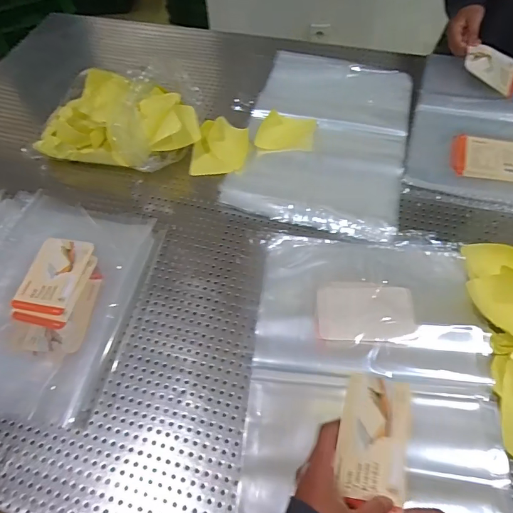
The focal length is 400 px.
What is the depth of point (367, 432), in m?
0.396
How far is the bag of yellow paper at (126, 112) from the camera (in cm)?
77.3
